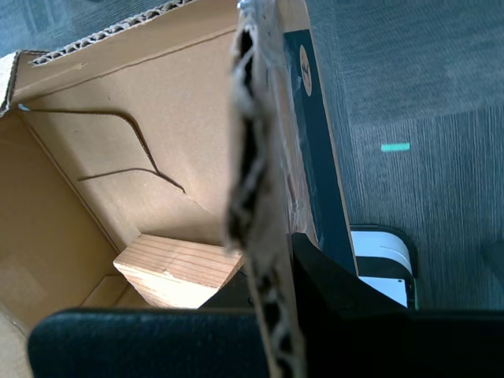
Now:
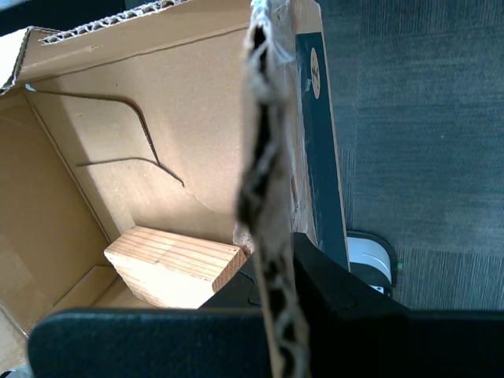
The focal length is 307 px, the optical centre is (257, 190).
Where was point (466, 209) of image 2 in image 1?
[469, 55]
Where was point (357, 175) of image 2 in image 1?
[341, 52]
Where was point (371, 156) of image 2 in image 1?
[352, 25]
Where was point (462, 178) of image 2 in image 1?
[459, 19]
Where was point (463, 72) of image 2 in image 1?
out of view
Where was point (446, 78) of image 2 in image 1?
out of view
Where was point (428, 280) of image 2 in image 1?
[441, 152]
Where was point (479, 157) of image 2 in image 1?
out of view
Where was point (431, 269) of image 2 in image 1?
[441, 138]
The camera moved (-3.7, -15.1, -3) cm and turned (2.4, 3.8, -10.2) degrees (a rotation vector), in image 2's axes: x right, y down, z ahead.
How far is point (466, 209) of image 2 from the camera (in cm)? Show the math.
In image 1: (469, 55)
Lens distortion: small
Corrected for the turn = (469, 55) rotated by (-2.4, -3.8, 10.2) degrees = (455, 111)
Parallax in y = 111 - 209 = -98 px
Pixels from centre = 111 - 190 = -79 px
Depth = (focal length * move down - pixels from centre * move ahead) / parallax = (307 * (-15.1) - (-79) * (-3)) / (-98) = (-4635.7 - 237) / (-98) = -4872.7 / (-98) = 49.7 cm
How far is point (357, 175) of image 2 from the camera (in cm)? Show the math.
In image 1: (341, 52)
Lens distortion: small
Corrected for the turn = (341, 52) rotated by (-2.4, -3.8, 10.2) degrees = (339, 84)
Parallax in y = 84 - 175 = -91 px
Pixels from centre = 84 - 190 = -106 px
Depth = (focal length * move down - pixels from centre * move ahead) / parallax = (307 * (-15.1) - (-106) * (-3)) / (-91) = (-4635.7 - 318) / (-91) = -4953.7 / (-91) = 54.4 cm
